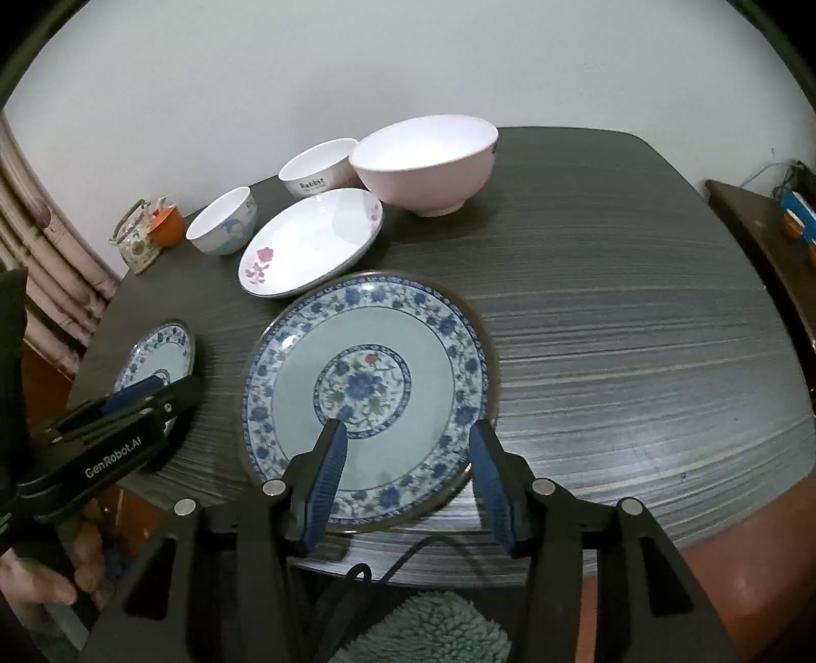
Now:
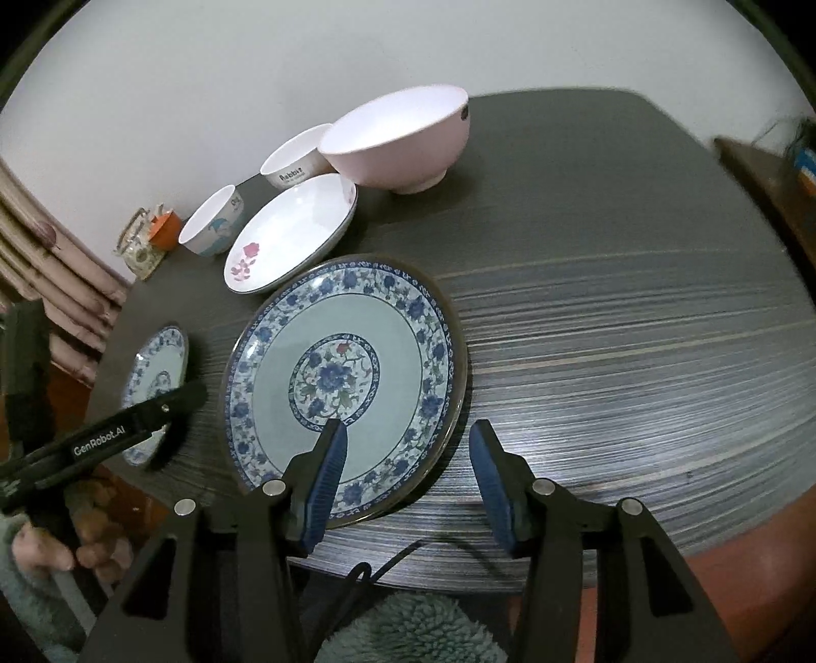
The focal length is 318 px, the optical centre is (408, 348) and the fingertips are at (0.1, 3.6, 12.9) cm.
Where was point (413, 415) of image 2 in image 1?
[448, 423]
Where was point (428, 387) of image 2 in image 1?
[461, 398]
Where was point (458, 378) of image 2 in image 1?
[492, 390]
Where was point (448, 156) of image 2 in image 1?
[474, 186]
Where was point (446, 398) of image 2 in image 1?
[482, 407]
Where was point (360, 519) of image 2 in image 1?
[398, 522]
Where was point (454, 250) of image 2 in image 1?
[478, 274]
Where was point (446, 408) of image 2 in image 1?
[482, 416]
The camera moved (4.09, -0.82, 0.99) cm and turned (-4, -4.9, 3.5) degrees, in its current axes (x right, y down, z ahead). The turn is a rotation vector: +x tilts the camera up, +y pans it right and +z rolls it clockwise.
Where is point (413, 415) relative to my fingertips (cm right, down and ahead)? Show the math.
Same point in image 1: (448, 423)
Lens distortion: small
Corrected for the turn = (448, 423) rotated by (4, 4.9, -3.5) degrees = (479, 397)
Disparity in x = 479 - 413 = 66 px
Pixels from centre = 479 - 408 = 71 px
Depth = (focal length × move right - pixels from centre × move ahead) / disparity = (318 × 4.09 - 71 × 0.99) / 66 = (1300.62 - 70.29) / 66 = 1230.33 / 66 = 18.6 cm
Right of the camera = (x - centre x) × depth / focal length = (413 - 408) × 18.6 / 318 = 0.3 cm
Down from the camera = (y - centre y) × depth / focal length = (415 - 348) × 18.6 / 318 = 3.9 cm
Offset = (right, down, depth) - fingertips = (0.3, 3.9, 18.6) - (0.1, 3.6, 12.9) = (0.2, 0.3, 5.7) cm
Would closing now pinch that exact spot? no
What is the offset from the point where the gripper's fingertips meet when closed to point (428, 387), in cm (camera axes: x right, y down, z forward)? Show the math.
Same point in image 1: (461, 398)
Lens distortion: small
Corrected for the turn = (461, 398) rotated by (4, 4.9, -3.5) degrees = (491, 372)
Disparity in x = 491 - 428 = 63 px
Pixels from centre = 491 - 408 = 83 px
Depth = (focal length × move right - pixels from centre × move ahead) / disparity = (318 × 4.09 - 83 × 0.99) / 63 = (1300.62 - 82.17) / 63 = 1218.45 / 63 = 19.3 cm
Right of the camera = (x - centre x) × depth / focal length = (428 - 408) × 19.3 / 318 = 1.2 cm
Down from the camera = (y - centre y) × depth / focal length = (387 - 348) × 19.3 / 318 = 2.4 cm
Offset = (right, down, depth) - fingertips = (1.2, 2.4, 19.3) - (0.1, 3.6, 12.9) = (1.1, -1.2, 6.4) cm
Would closing now pinch that exact spot? no
